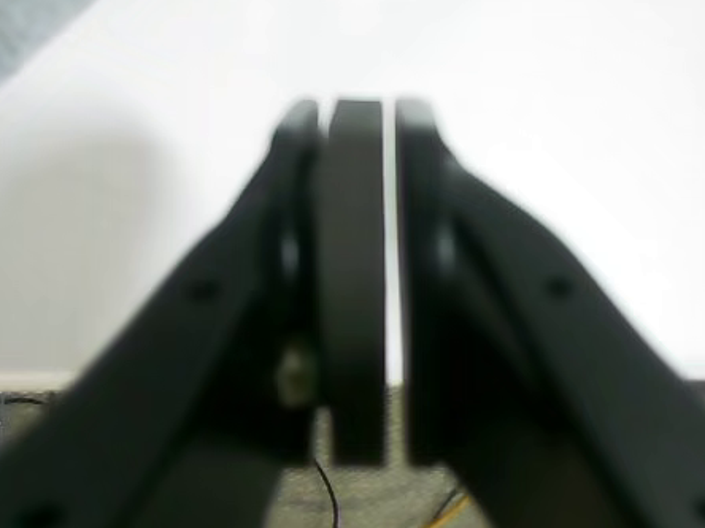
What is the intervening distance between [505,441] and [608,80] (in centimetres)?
13.4

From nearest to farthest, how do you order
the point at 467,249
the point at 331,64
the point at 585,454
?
the point at 585,454
the point at 467,249
the point at 331,64

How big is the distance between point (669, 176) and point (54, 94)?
0.14m

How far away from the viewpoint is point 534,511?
0.08m

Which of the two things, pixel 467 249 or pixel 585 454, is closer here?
pixel 585 454

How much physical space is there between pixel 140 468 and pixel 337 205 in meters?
0.04

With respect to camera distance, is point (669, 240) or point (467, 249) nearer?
point (467, 249)

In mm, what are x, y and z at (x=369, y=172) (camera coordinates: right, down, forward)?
(2, -10, 94)

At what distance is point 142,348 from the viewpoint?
0.08m

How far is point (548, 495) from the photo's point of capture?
0.07m

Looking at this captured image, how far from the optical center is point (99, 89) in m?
0.17

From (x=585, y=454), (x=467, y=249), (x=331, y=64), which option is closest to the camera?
(x=585, y=454)

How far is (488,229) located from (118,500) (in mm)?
46

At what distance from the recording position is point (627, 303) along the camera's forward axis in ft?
0.64

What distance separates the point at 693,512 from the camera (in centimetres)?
5.9

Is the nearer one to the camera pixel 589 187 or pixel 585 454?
pixel 585 454

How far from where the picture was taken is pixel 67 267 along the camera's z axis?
0.17 meters

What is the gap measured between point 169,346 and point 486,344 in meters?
0.03

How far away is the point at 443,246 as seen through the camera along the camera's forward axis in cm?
9.3

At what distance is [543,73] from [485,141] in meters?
0.02

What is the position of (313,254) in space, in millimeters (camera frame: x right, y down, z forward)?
(-4, -1, 95)

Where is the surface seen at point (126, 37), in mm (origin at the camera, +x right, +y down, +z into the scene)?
(-45, -46, 174)

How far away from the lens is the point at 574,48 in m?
0.19
